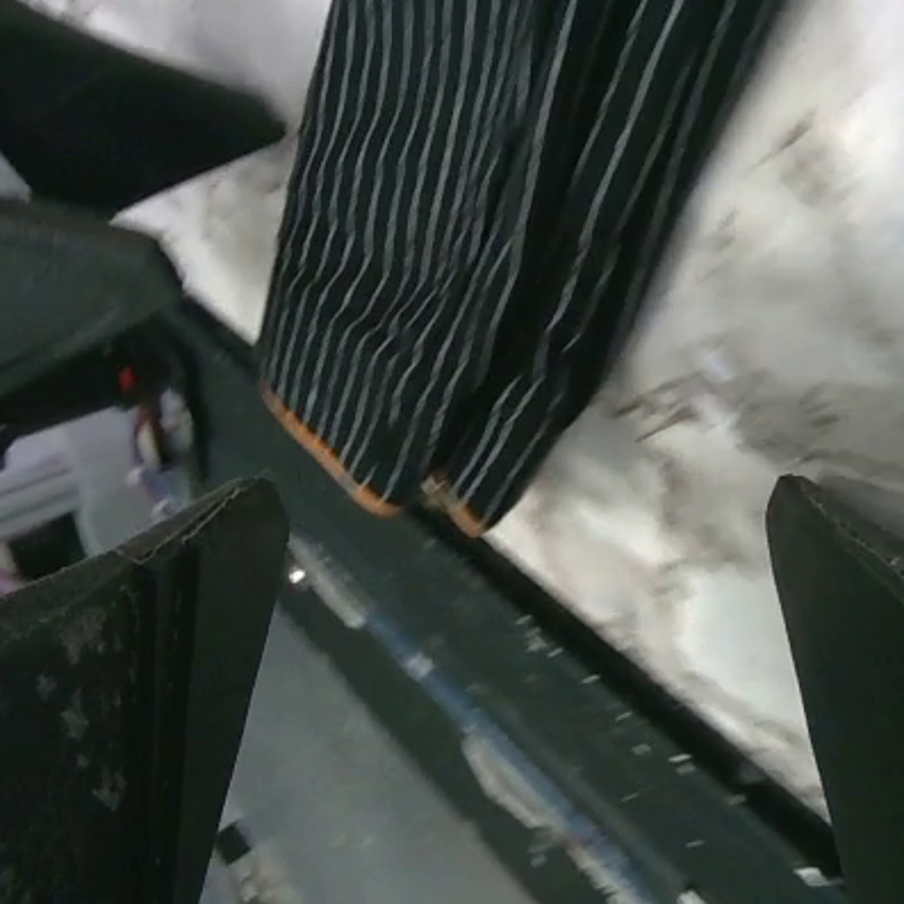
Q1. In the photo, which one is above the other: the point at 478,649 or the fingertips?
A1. The fingertips.

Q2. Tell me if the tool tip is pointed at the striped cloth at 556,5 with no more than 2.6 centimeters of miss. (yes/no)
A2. no

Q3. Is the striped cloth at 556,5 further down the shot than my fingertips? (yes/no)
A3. No.

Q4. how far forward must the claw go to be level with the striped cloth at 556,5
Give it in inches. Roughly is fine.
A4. 2 inches forward.

